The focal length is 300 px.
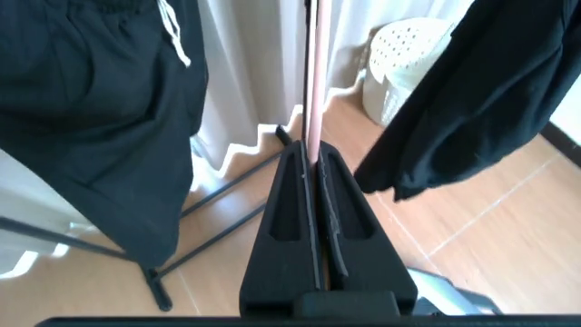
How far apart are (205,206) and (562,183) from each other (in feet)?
4.92

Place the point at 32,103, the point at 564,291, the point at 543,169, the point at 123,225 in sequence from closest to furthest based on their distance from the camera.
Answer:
the point at 32,103, the point at 123,225, the point at 564,291, the point at 543,169

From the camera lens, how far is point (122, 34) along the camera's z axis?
36.1cm

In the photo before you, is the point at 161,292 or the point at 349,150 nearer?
the point at 161,292

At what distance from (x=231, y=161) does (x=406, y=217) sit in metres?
0.77

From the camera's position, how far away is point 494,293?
1073mm

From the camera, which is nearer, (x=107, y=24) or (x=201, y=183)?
(x=107, y=24)

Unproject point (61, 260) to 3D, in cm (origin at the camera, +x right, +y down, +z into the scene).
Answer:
(-89.7, 39.1, 117.1)

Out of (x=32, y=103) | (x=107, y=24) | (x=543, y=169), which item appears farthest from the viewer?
(x=543, y=169)

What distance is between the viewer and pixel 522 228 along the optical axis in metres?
1.17

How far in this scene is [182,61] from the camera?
0.54 metres

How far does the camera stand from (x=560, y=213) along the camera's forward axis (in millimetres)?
1189

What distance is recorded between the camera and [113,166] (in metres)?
0.41

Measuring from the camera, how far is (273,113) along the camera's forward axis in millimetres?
1260

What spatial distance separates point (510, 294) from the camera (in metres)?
1.07

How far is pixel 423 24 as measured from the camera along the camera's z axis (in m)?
1.23

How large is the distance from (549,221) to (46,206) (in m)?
1.81

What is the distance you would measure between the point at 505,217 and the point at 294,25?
110.6 cm

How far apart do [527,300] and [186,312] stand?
123.2 cm

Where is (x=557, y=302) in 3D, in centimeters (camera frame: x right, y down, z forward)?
(96.7, 50.3, 105.5)

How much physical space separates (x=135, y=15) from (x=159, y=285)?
1.00 m

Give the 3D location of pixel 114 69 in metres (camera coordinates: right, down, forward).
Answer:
(-0.198, -0.106, 0.341)
